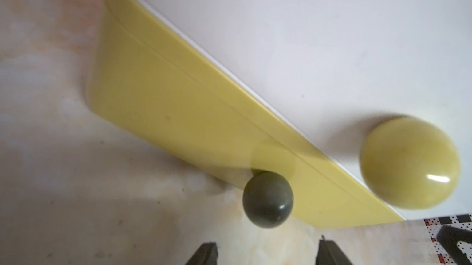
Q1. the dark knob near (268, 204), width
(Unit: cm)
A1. 2.6

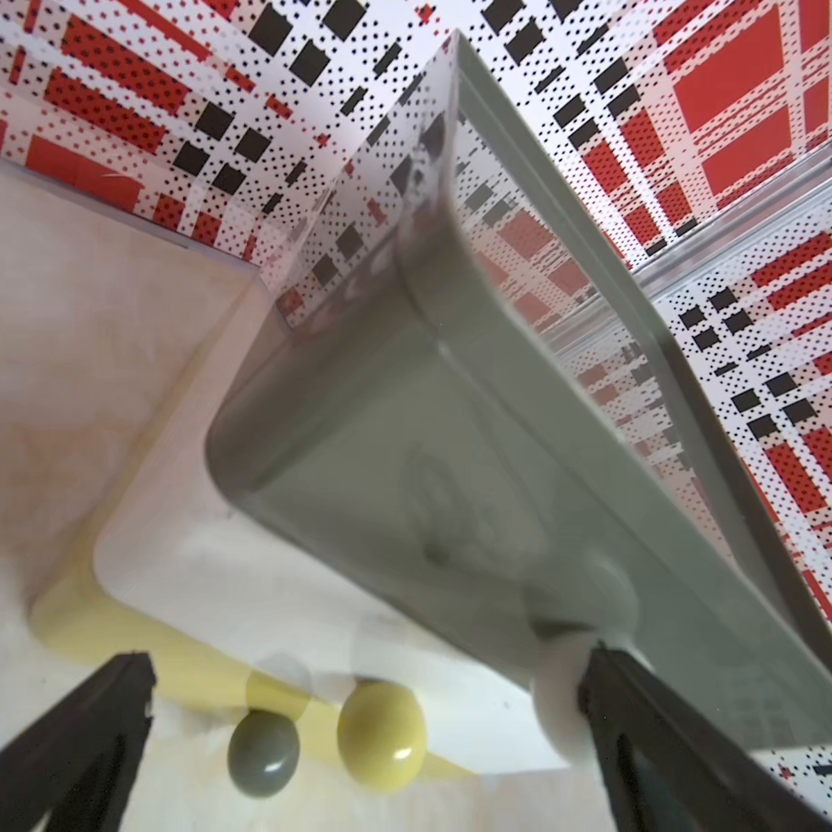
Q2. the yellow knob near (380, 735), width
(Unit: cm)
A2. 2.9

